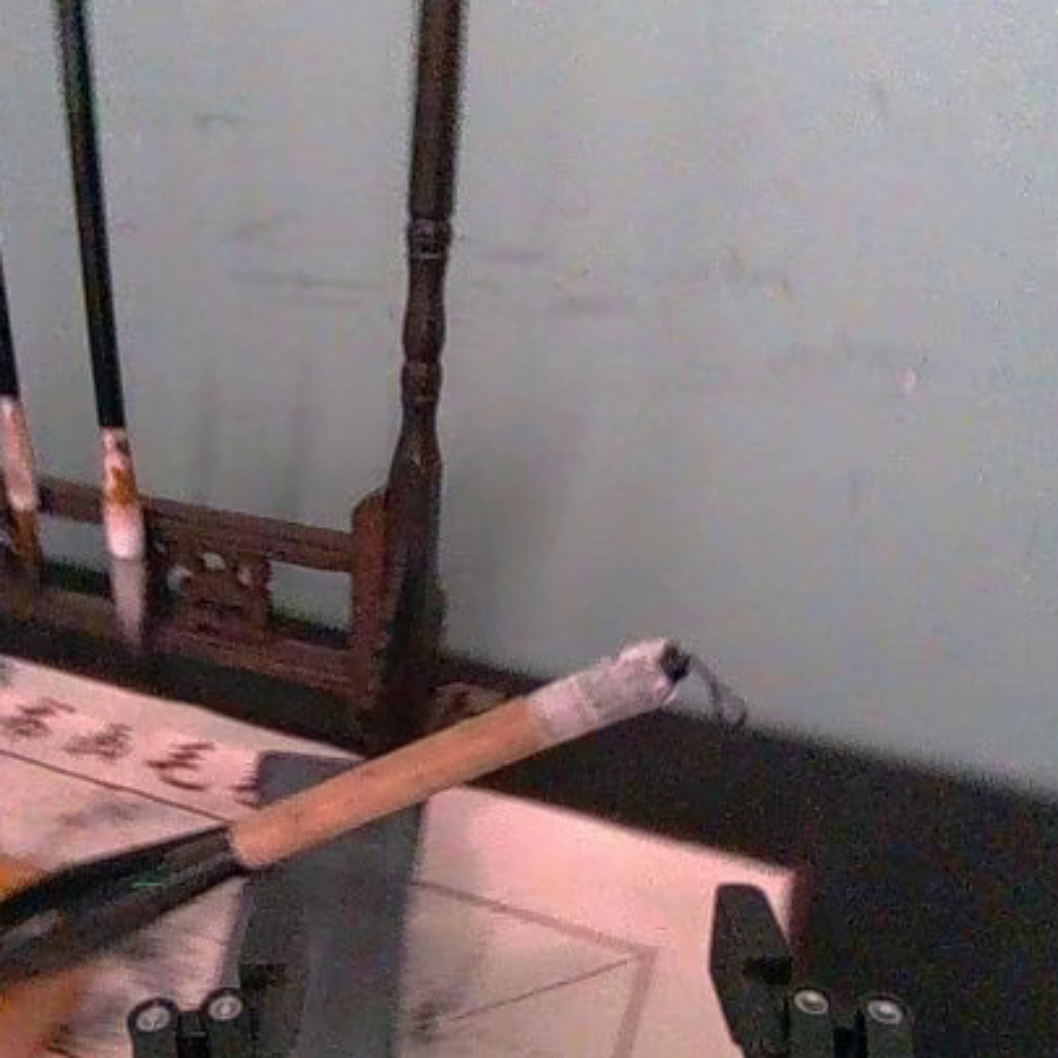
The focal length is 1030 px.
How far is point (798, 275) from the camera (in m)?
0.363
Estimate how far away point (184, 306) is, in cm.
45.6
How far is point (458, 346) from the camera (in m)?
0.419
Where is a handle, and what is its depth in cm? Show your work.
Pixel: (641, 677)
Opposite edges: (236, 856), (685, 658)
Apparent size = √((685 - 236)² + (856 - 658)²) = 491 px
Actual size ≈ 11.8 cm
Distance from the camera = focal length × actual size / apparent size = 1030 × 11.8 / 491 = 24.8 cm
